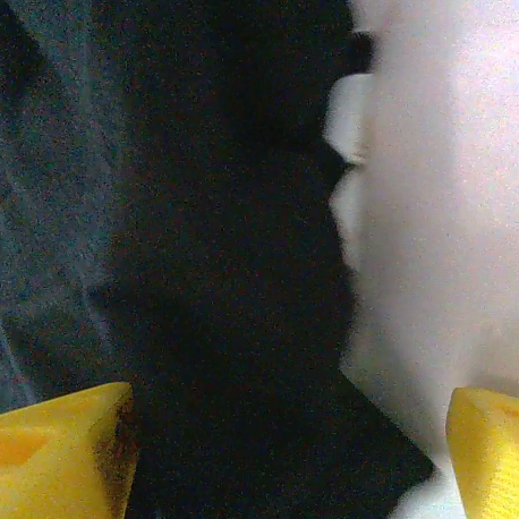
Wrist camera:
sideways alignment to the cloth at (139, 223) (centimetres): left 3
